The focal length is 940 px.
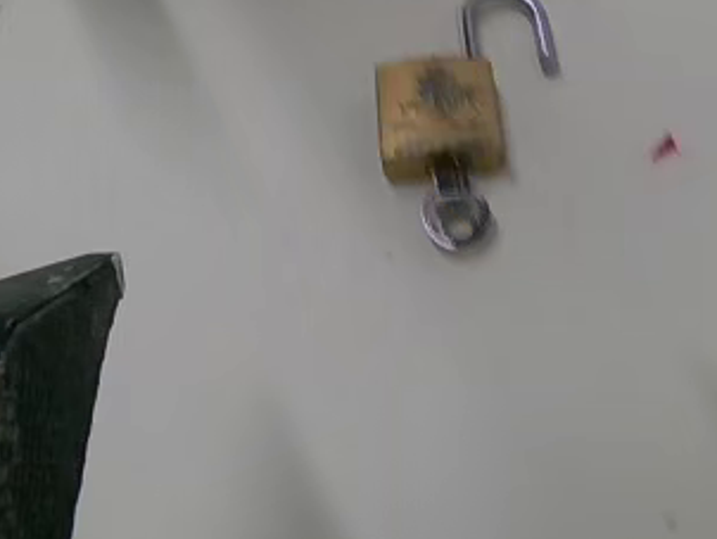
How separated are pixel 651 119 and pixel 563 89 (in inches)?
0.73

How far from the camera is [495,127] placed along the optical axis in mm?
177

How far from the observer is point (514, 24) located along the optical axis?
0.199 metres

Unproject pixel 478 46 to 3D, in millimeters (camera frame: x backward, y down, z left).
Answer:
(-197, -48, -26)

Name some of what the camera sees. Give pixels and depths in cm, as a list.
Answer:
- key (449, 210): 17.9 cm

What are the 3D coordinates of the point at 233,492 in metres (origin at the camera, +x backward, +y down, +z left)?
(-0.158, 0.037, 0.021)

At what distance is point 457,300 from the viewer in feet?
0.567

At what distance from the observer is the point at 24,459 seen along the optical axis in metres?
0.076

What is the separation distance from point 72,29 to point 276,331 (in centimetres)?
9.1

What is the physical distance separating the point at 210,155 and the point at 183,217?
0.049 ft

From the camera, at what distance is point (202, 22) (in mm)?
207

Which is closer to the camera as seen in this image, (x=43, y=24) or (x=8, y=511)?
(x=8, y=511)

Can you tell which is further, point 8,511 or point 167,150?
point 167,150

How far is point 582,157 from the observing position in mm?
183

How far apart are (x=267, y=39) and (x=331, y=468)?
96 mm

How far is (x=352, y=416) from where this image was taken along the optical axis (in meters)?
0.164

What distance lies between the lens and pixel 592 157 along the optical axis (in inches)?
7.22
